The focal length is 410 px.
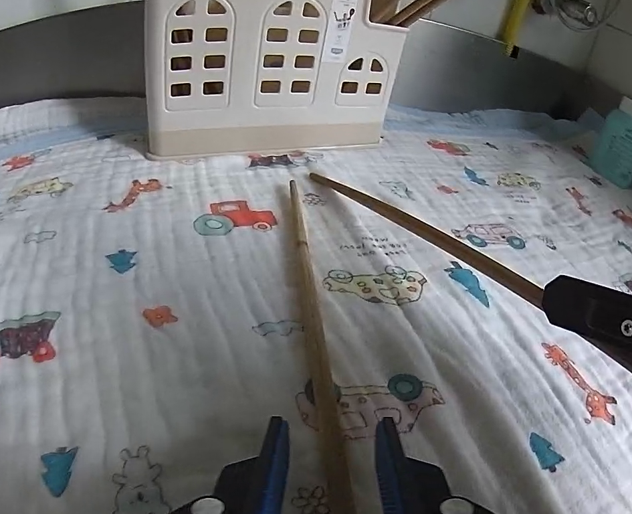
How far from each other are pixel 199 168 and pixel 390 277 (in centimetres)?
15.3

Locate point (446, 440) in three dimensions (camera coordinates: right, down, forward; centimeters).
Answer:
(4.8, 6.5, 13.4)

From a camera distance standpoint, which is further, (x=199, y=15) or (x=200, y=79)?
(x=200, y=79)

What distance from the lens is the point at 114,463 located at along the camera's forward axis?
112mm

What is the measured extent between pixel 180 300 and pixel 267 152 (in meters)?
0.162

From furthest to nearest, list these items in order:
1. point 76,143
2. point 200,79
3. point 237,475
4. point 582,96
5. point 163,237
1. point 582,96
2. point 76,143
3. point 200,79
4. point 163,237
5. point 237,475

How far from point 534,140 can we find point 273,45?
381mm

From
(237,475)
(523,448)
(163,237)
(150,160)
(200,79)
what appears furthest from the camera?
(150,160)

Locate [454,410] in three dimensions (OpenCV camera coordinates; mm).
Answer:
(53, 58, 144)

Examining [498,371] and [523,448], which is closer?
[523,448]

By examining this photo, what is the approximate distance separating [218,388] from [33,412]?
0.074 m

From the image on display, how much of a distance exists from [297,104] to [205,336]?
0.196 metres

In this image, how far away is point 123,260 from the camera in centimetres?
19.0

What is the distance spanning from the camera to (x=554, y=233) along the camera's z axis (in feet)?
0.906

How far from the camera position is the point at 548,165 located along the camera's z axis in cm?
40.0

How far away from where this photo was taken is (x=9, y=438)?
0.108 m

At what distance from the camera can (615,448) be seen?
0.440 ft

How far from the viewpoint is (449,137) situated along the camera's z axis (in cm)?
40.0

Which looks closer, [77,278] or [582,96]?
[77,278]

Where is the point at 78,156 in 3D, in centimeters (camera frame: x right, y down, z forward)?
(-18.4, -8.5, 27.8)

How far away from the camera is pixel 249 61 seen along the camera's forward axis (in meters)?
0.256

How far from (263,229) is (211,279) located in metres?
0.048

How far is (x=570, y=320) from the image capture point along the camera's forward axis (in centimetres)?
12.4
